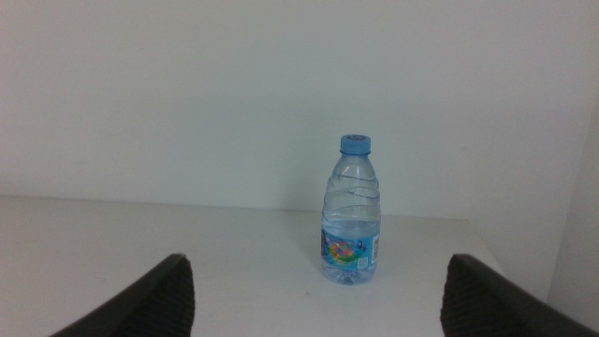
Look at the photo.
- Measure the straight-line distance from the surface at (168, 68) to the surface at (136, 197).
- 222 millimetres.
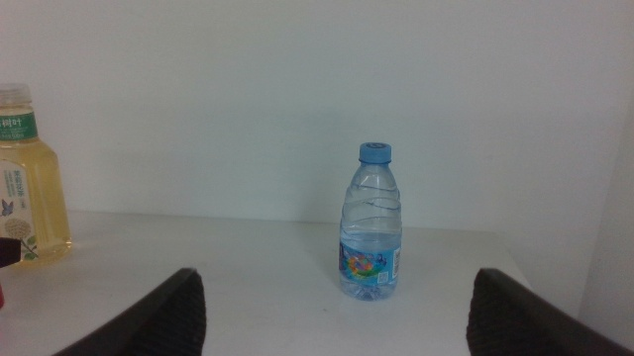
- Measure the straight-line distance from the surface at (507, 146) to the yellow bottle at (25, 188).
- 598 millimetres.
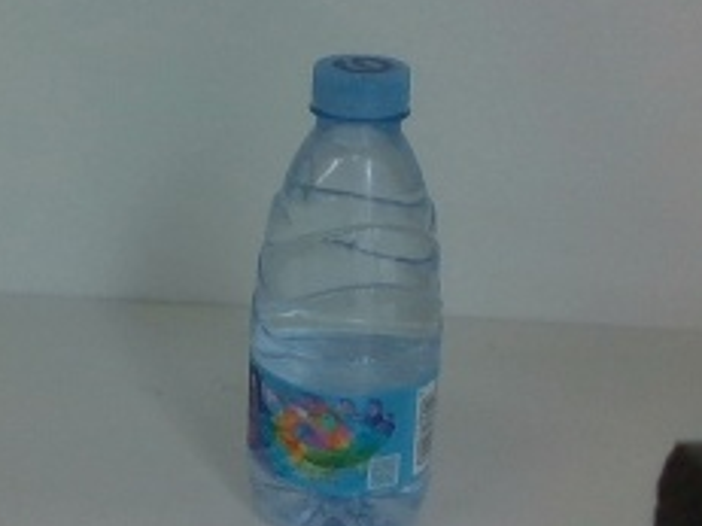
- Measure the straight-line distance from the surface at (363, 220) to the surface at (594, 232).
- 242 millimetres.
